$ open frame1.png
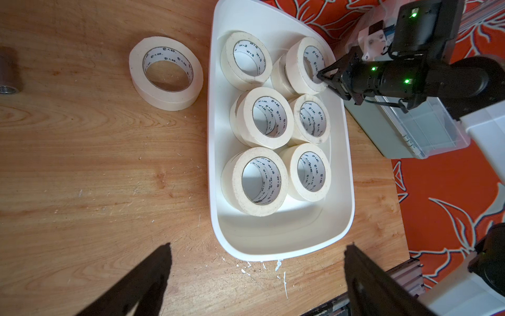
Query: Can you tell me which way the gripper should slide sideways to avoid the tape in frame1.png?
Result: Right
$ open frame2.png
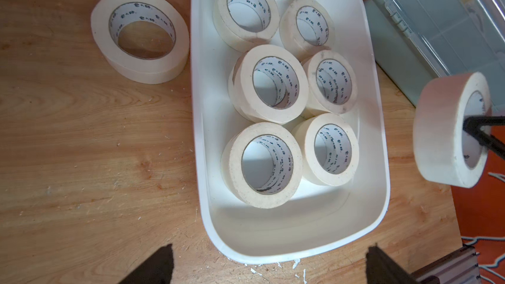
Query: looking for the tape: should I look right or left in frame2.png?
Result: Left
